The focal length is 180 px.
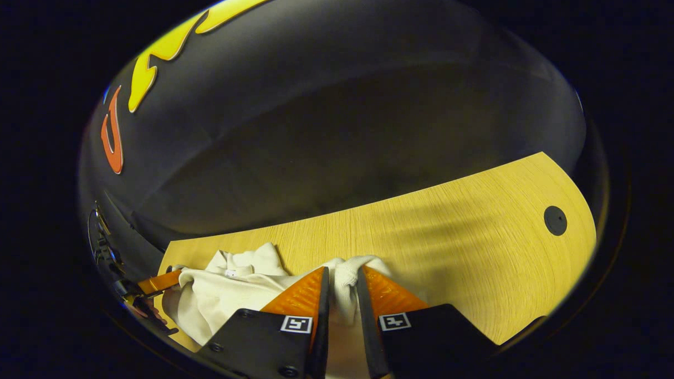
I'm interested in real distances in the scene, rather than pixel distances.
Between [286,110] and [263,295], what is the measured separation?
23.1 cm

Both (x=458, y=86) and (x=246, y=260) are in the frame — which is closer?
(x=458, y=86)

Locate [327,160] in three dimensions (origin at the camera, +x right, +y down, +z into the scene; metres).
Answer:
(-0.012, -0.039, 0.211)

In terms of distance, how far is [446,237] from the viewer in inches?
6.27

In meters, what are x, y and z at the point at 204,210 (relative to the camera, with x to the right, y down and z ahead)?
(-0.274, 0.046, 0.291)

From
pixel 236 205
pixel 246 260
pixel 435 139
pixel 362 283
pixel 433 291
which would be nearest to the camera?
pixel 362 283

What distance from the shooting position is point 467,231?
15.2 centimetres

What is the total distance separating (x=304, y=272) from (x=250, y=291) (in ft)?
0.245

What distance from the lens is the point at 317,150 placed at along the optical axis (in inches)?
7.92

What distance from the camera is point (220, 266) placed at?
0.763ft

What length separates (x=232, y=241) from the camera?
0.969 ft

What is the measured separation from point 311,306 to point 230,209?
27.5cm

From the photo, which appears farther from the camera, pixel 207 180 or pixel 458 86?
pixel 207 180

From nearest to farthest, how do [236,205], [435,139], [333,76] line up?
[333,76] → [435,139] → [236,205]

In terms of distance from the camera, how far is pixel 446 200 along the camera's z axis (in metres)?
0.197

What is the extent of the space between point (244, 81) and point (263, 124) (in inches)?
2.56

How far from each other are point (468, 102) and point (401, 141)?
0.108 meters

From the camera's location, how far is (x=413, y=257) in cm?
15.9

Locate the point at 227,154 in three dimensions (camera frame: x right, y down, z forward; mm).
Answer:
(-147, -55, 203)

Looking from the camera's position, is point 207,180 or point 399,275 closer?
point 399,275

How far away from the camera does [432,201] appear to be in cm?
20.4

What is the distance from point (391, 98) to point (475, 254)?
200 millimetres

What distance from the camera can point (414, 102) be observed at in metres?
0.155
